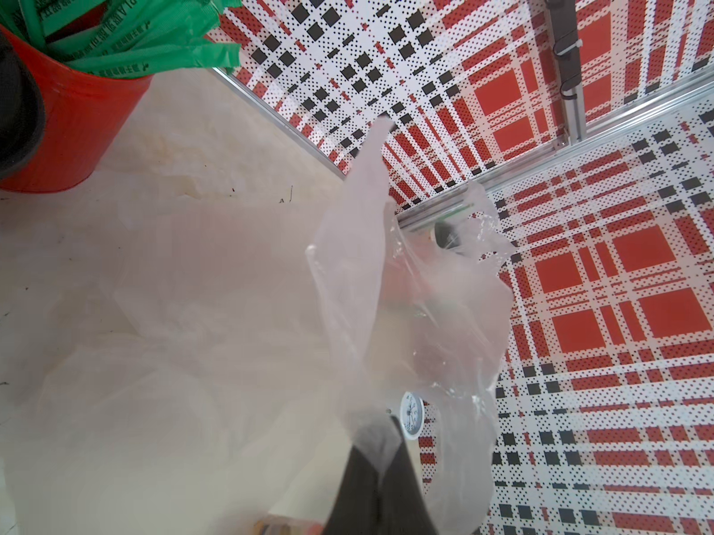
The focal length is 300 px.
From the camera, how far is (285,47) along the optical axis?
1.623ft

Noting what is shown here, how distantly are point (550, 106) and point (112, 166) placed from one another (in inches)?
27.86

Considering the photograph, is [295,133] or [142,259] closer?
[142,259]

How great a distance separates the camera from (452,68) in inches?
20.18

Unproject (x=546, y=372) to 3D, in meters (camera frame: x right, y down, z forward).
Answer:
(0.366, 0.189, 0.560)

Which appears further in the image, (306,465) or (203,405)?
(306,465)

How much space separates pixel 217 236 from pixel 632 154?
2.522ft

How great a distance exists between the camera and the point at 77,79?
0.183m

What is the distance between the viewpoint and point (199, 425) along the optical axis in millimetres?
317

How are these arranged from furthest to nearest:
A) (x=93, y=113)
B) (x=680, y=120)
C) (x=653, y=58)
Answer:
(x=680, y=120)
(x=653, y=58)
(x=93, y=113)

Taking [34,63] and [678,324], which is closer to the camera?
[34,63]

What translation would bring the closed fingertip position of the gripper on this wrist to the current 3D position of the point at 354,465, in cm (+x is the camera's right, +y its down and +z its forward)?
(-0.7, -0.4, -2.1)

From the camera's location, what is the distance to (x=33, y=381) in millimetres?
242

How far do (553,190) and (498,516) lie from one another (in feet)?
2.060

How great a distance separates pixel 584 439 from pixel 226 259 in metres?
0.634

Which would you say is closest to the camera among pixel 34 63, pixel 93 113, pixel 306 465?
pixel 34 63

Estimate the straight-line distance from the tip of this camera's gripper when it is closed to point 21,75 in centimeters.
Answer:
20.1

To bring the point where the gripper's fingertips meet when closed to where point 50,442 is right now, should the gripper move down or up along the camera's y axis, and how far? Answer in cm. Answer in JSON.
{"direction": "down", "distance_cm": 7.2}

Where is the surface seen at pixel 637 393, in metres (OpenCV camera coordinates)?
(0.463, 0.195, 0.469)

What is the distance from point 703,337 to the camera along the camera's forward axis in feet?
1.436

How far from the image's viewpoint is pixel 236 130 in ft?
1.536

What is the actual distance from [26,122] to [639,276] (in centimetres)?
75.2

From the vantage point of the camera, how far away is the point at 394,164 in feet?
2.335

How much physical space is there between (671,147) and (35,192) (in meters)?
0.916

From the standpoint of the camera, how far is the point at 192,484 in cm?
29.7

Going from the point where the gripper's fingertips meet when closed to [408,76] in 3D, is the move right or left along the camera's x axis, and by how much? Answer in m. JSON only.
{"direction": "right", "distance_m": 0.087}

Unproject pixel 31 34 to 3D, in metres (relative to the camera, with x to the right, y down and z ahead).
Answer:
(-0.217, -0.146, 0.214)
